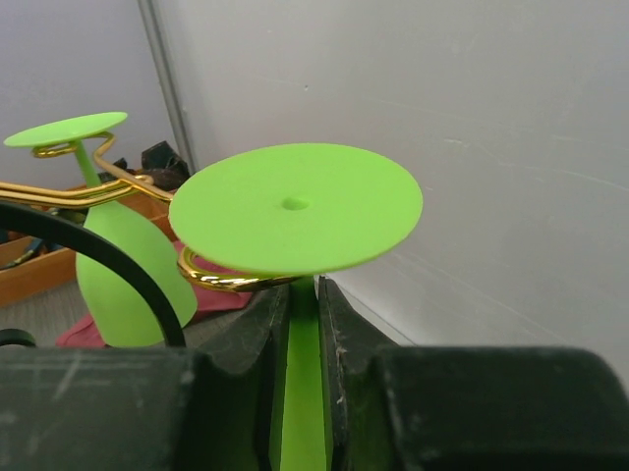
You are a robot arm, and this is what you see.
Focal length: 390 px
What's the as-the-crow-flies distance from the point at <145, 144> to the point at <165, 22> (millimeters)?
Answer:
Roughly 246 millimeters.
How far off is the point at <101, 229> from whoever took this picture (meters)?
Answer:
Roughly 0.277 meters from the viewpoint.
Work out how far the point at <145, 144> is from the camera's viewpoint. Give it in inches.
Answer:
It's roughly 32.4 inches from the lens.
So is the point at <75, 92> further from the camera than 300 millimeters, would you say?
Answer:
Yes
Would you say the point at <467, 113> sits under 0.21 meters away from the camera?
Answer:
No
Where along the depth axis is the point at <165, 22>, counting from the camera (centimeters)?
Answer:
Estimated at 69.9 centimeters.
